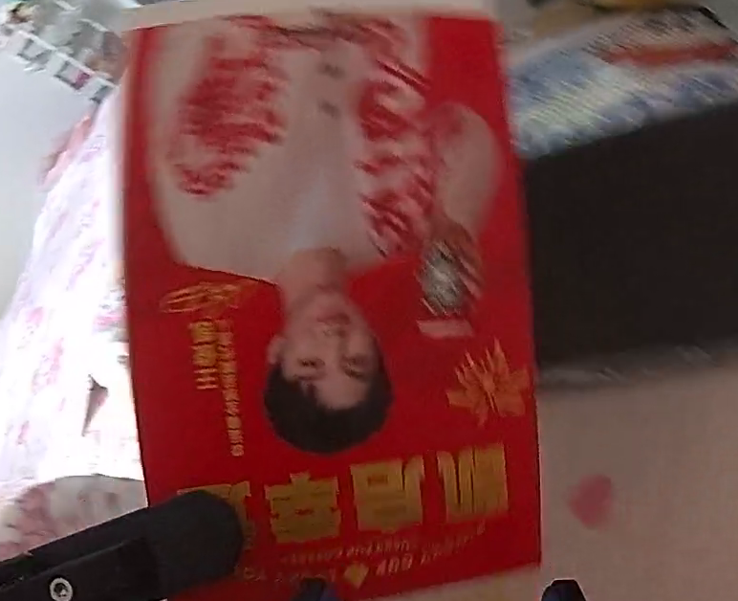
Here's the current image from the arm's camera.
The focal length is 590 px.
**Question:** Which is closer to where the photo was taken from, the point at 553,265 or the red envelope at 338,284?
**Answer:** red envelope at 338,284

**Question:** Let me know the depth of the point at 435,127. (Unit: inches) Leave out the unit.
**Answer:** 5.9

**Question:** From where this photo was taken, how far away is the point at 702,42, in inches? Leave out the unit.
**Answer:** 9.0

**Question:** How far does the point at 95,92 lie from the point of view of this shot, in inches? Leave out the unit.
**Answer:** 98.4

**Question:** I need the actual distance from the point at 553,265 to the red envelope at 338,284, not the on-screen one. (Unit: inches) Leave out the unit.
**Answer:** 3.8

**Question:** How much is the distance from the point at 95,92 to the point at 435,127, in inches? Leave out the unit.
**Answer:** 113.2

